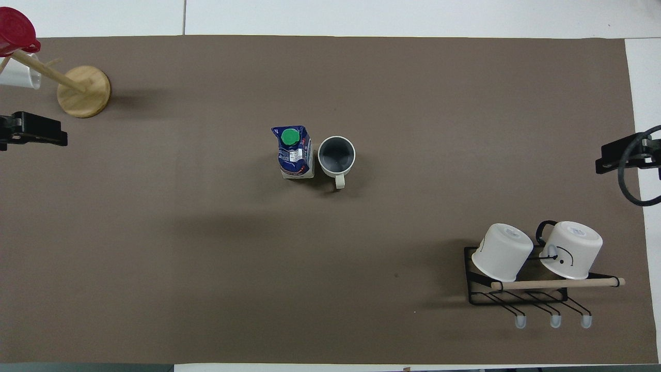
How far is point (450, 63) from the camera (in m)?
0.888
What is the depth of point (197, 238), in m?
0.844
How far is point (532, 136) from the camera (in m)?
0.875
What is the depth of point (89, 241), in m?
0.838
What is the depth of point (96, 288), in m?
0.827
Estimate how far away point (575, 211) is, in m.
0.846
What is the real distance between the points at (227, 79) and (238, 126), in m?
0.122
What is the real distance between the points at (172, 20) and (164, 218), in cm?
50.7
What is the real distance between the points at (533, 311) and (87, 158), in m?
1.126
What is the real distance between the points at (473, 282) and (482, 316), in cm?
7.9
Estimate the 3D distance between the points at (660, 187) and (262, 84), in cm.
99.2
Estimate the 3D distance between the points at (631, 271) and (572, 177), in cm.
25.6
